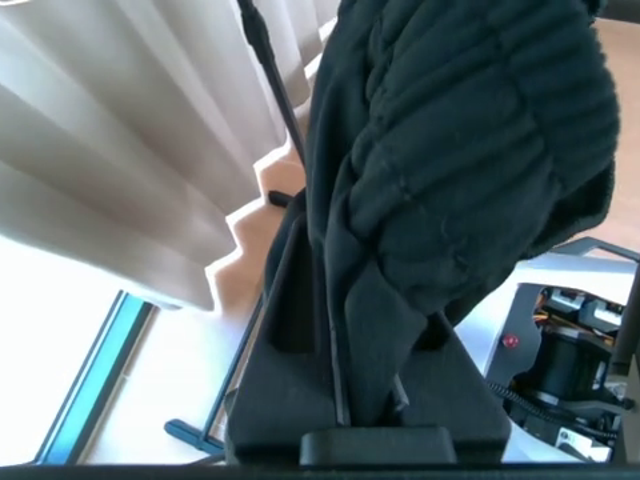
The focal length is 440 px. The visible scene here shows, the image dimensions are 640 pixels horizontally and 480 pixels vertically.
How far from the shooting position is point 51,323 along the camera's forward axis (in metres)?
1.075

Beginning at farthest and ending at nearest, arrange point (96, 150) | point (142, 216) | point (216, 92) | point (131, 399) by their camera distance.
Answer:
point (131, 399), point (216, 92), point (142, 216), point (96, 150)

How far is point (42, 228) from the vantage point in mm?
653

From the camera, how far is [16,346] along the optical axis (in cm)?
99.8

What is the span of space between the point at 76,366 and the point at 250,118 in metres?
0.870

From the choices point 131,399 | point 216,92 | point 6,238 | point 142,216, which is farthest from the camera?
point 131,399

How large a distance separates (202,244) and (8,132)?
0.615 meters

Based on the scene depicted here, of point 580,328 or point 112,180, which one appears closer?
point 112,180

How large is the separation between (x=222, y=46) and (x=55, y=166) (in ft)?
1.552

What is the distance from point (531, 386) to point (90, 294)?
112.4 centimetres

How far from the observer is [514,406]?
2.953 feet

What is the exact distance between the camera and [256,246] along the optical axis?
4.446ft

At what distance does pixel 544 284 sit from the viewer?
0.954 m

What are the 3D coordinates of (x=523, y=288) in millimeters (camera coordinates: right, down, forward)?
(451, 108, 969)

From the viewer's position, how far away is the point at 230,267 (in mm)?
1345

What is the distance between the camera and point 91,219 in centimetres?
78.9

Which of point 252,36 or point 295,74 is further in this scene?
point 295,74

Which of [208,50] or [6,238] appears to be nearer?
[6,238]

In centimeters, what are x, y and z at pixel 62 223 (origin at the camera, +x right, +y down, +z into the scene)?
(-42.8, -2.8, 70.4)

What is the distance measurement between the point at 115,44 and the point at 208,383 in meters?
0.918

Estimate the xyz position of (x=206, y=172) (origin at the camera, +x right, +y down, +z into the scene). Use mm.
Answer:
(-295, -175, 1113)

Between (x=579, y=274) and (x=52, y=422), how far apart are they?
1419 millimetres

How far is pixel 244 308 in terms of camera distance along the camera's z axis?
1296 mm
